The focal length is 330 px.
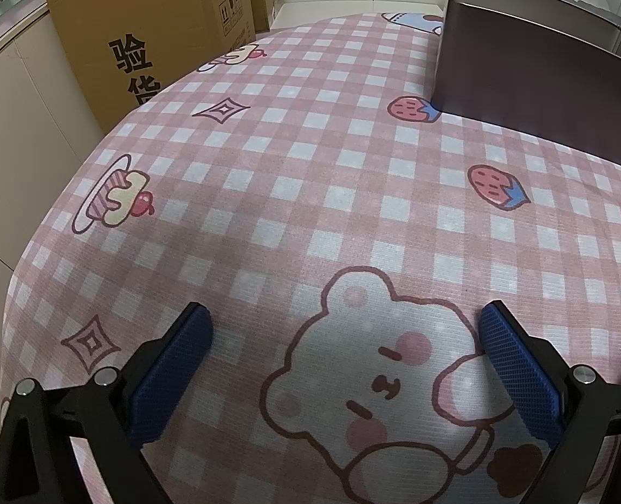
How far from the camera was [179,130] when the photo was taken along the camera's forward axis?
0.175m

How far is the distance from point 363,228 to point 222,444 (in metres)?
0.098

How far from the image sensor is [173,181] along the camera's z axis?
0.155 metres

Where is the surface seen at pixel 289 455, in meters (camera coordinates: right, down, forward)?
(-0.008, 0.065, 0.093)

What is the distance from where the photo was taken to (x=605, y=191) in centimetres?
13.0

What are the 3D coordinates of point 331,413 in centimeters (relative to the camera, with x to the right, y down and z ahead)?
(0.6, 5.2, 9.9)

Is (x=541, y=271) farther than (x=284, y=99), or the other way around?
(x=284, y=99)

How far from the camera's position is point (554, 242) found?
0.120 m

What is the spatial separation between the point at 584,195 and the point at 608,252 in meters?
0.035

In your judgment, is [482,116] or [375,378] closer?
[375,378]

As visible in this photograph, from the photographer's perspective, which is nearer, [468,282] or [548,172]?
[468,282]

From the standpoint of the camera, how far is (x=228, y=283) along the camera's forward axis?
0.126 m

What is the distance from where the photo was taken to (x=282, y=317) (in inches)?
4.63

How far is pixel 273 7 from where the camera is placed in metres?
0.914

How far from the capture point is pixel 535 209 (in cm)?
13.0

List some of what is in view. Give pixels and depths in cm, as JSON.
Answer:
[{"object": "dark brown open-topped box", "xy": [544, 90], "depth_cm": 12.9}, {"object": "large cardboard box", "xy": [154, 25], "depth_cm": 54.5}, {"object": "pink checked tablecloth", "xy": [322, 215], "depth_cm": 13.8}]

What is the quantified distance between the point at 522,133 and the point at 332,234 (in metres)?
0.128

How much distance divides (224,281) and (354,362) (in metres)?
0.057
